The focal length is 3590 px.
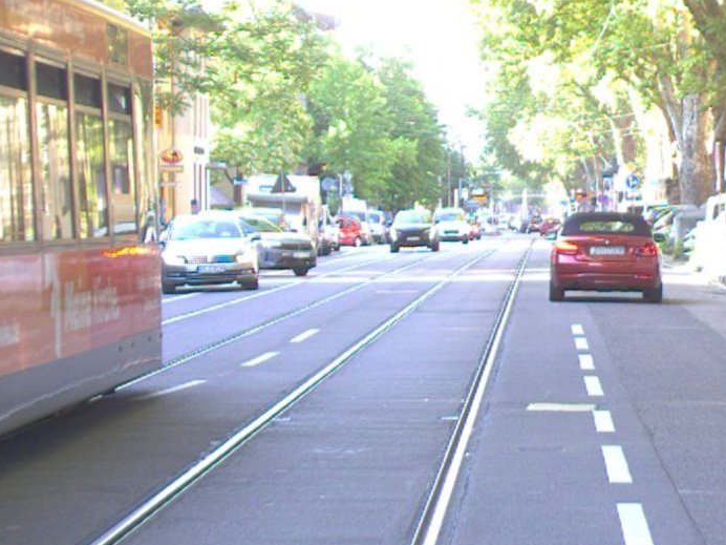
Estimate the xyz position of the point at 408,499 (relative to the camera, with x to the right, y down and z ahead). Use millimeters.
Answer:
(236, 1174, 18788)

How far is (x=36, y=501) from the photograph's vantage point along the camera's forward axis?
19.0 meters

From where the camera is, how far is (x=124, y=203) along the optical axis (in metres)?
24.1

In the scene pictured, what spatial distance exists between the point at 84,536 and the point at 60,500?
196 cm

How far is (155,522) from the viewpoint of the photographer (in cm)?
1782

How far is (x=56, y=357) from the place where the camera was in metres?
20.8

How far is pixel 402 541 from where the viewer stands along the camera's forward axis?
54.3 ft

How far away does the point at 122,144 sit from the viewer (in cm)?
2442

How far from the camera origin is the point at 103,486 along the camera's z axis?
784 inches

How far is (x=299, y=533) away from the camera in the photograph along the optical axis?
1694 centimetres

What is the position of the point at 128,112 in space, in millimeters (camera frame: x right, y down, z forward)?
(-1626, -1103, 25142)

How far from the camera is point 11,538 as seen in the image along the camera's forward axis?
16944mm

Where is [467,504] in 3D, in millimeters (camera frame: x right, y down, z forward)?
(544, 1196, 18668)
